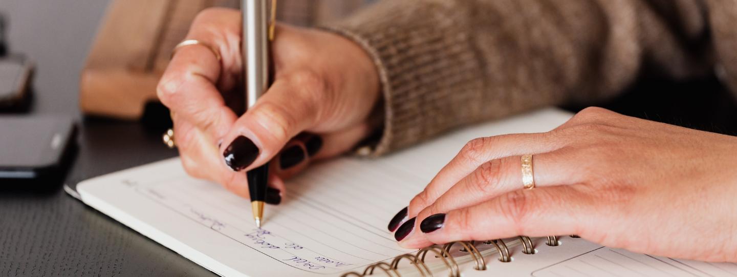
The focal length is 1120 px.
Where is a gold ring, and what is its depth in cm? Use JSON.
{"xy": [195, 43], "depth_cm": 46.2}
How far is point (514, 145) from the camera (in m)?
0.401
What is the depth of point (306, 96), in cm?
46.0
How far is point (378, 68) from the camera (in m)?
0.511
